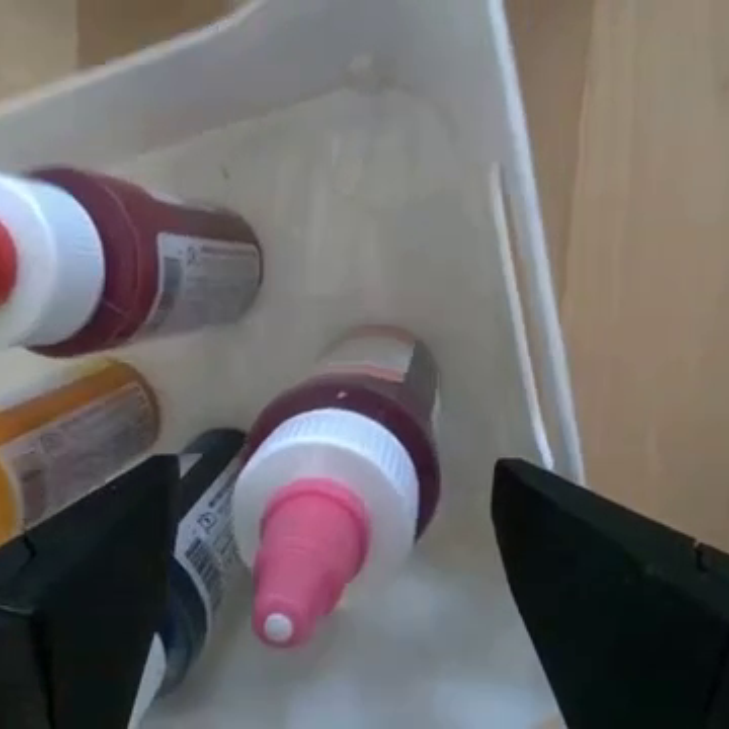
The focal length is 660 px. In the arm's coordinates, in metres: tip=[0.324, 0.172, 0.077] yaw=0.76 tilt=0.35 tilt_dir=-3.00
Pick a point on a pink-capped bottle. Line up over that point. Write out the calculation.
Pink-capped bottle: at (327, 487)
Where the gripper would land: (333, 485)
Error right in the picture ≈ 0.003 m
Error up in the picture ≈ 0.006 m
Picture right, in the arm's axes = (cos(yaw), sin(yaw)) = (cos(0.76), sin(0.76)) = (0.725, 0.689)
Picture up, in the arm's axes = (-sin(yaw), cos(yaw)) = (-0.689, 0.725)
Move = error right * picture right + error up * picture up = 0.003 * (0.725, 0.689) + 0.006 * (-0.689, 0.725) = (-0.002, 0.006) m
New position = tip + move = (0.324, 0.172) + (-0.002, 0.006) = (0.322, 0.178) m
Length of the move = sqrt((-0.002)^2 + 0.006^2) = 0.006 m
Lined up already (within 0.02 m)? 0.006 < 0.02, so yes
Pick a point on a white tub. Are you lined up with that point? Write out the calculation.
White tub: at (432, 183)
Where the gripper would land: (333, 485)
Error right in the picture ≈ 0.010 m
Error up in the picture ≈ 0.058 m
Picture right, in the arm's axes = (cos(yaw), sin(yaw)) = (cos(0.76), sin(0.76)) = (0.725, 0.689)
Picture up, in the arm's axes = (-sin(yaw), cos(yaw)) = (-0.689, 0.725)
Move = error right * picture right + error up * picture up = 0.010 * (0.725, 0.689) + 0.058 * (-0.689, 0.725) = (-0.033, 0.049) m
New position = tip + move = (0.324, 0.172) + (-0.033, 0.049) = (0.291, 0.221) m
Length of the move = sqrt((-0.033)^2 + 0.049^2) = 0.059 m
Lined up (within 0.02 m)? 0.059 >= 0.02, so no
